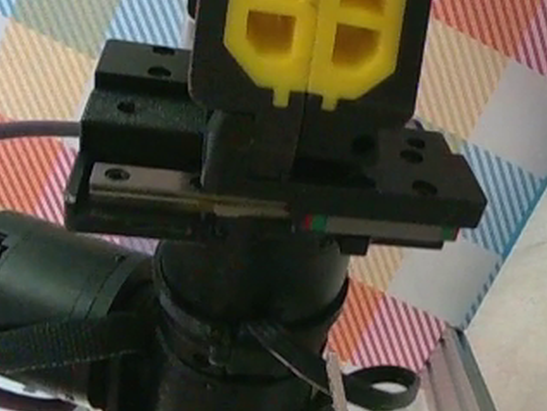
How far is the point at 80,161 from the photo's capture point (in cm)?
17.1

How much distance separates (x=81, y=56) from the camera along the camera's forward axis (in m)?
0.660

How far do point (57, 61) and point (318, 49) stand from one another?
56.8 cm

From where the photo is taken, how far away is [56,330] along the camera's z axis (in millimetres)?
219

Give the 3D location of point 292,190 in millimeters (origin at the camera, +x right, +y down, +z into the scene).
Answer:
(5, -3, 158)

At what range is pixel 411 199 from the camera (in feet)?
0.527

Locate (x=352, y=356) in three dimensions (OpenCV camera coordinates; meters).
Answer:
(0.083, 0.157, 0.702)

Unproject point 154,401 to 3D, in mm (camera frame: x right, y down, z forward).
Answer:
(-39, 65, 230)

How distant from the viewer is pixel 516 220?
0.649 meters

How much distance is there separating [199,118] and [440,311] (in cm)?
55.0

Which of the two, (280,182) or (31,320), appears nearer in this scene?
(280,182)

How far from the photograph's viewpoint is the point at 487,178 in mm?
644

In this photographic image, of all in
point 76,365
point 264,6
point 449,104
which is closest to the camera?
point 264,6

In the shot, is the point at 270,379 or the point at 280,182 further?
the point at 270,379

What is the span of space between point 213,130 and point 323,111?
0.081 ft

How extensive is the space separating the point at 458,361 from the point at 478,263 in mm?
106

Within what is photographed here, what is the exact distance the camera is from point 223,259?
18.0 cm

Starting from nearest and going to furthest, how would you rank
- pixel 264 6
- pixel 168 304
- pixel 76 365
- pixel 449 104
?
pixel 264 6 → pixel 168 304 → pixel 76 365 → pixel 449 104

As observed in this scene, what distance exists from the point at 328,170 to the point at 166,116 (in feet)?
0.152

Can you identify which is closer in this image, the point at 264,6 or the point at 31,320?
the point at 264,6

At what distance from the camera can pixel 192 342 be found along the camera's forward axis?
0.656 feet

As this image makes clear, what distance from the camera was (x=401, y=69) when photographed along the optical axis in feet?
0.492

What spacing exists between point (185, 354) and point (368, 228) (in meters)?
0.074
